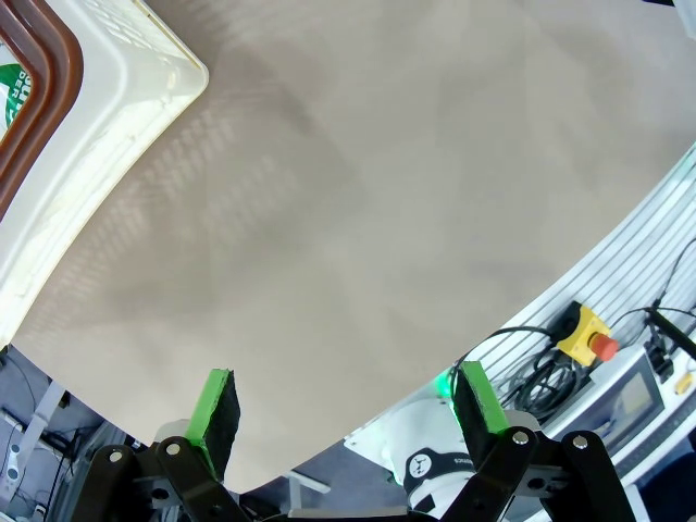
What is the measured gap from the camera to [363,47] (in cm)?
26.5

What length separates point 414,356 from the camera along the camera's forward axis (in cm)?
40.2

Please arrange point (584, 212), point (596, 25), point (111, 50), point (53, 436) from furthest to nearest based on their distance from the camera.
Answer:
point (53, 436) → point (584, 212) → point (596, 25) → point (111, 50)

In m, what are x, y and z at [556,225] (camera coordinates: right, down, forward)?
(0.208, -0.043, 0.353)

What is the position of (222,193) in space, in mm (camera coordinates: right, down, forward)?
(-100, -61, 303)

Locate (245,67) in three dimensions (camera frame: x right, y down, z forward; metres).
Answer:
(-0.076, -0.149, 0.262)

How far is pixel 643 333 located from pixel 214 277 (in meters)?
0.800

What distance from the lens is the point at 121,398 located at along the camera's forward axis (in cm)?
38.5

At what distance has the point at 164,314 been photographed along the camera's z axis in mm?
345

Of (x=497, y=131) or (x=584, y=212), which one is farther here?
(x=584, y=212)

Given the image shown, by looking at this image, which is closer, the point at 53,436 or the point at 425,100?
the point at 425,100

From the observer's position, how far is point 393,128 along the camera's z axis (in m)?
0.296

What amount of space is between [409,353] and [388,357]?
2.2 cm

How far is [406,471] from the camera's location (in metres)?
0.524

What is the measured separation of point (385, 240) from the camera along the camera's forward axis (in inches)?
13.36

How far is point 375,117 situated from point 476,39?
4.27 inches

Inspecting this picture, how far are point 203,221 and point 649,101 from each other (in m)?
0.459

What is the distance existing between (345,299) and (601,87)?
32.4 cm

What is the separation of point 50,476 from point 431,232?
2.719 m

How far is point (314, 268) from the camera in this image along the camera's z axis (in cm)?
34.3

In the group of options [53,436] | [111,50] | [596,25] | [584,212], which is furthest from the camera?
[53,436]

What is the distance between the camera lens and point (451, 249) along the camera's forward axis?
0.351 meters
